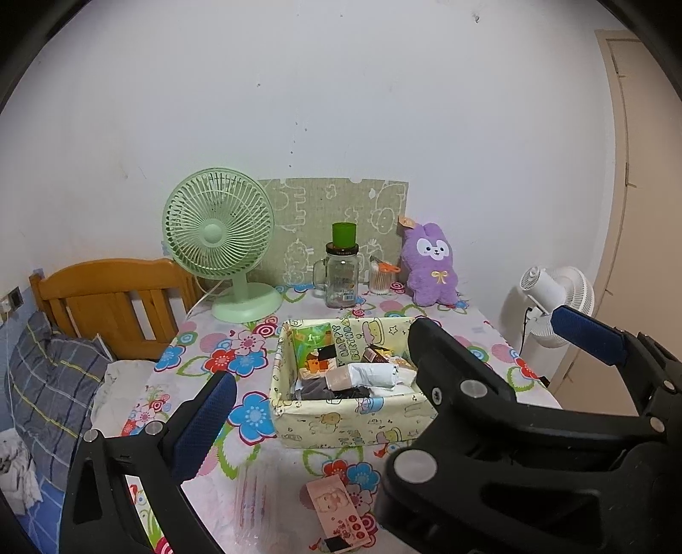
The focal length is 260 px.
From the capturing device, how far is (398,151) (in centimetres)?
57.9

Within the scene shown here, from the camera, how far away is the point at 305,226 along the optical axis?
25.42 inches

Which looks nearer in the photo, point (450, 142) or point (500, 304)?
point (450, 142)

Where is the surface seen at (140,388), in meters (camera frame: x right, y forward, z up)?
(-0.452, 0.427, -0.201)

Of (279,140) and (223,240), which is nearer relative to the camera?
(223,240)

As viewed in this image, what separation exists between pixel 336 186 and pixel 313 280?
259 mm

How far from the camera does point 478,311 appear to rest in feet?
1.945

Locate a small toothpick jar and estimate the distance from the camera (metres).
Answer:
(381, 279), 0.644 metres

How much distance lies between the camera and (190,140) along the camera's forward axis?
48.9cm

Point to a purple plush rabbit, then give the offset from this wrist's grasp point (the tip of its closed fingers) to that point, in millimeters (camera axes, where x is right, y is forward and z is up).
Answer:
(431, 266), offset (209, 469, 110)

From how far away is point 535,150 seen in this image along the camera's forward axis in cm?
58.5

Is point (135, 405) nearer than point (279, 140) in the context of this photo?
Yes

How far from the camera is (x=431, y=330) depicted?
0.291ft

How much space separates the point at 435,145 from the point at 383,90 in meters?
0.202

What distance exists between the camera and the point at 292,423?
243mm

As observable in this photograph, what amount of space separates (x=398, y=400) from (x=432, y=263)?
0.429m

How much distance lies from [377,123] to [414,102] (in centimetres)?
12.1

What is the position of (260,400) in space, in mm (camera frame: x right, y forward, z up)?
(-122, 349, -150)

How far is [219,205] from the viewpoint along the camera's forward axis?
381mm

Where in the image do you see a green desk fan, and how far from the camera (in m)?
(222,238), 0.405 m

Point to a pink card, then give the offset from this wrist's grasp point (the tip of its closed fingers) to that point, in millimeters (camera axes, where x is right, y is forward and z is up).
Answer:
[336, 512], offset (-7, 73, -185)

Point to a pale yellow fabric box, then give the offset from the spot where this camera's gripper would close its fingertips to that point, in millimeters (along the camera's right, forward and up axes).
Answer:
(341,421), offset (-2, 120, -93)
